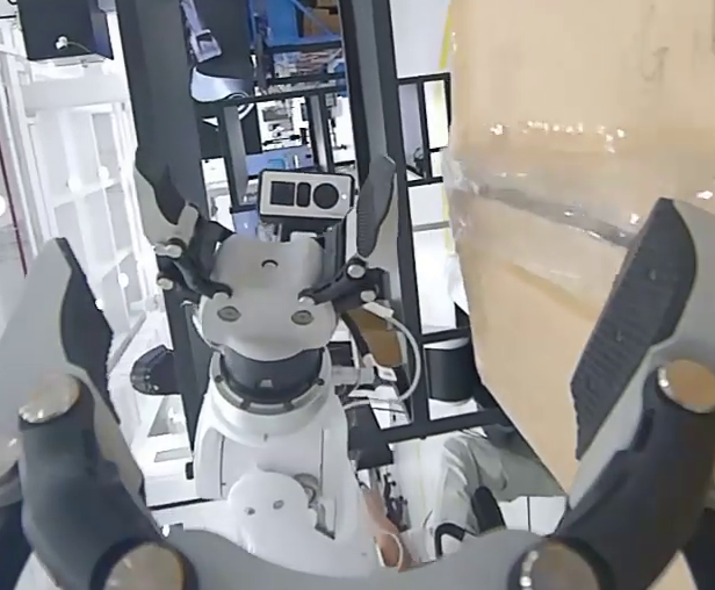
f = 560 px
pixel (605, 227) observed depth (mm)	167
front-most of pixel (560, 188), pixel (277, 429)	pixel (560, 188)
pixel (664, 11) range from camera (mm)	117
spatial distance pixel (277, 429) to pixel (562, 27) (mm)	273
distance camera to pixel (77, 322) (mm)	104
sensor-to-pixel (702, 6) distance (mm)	105
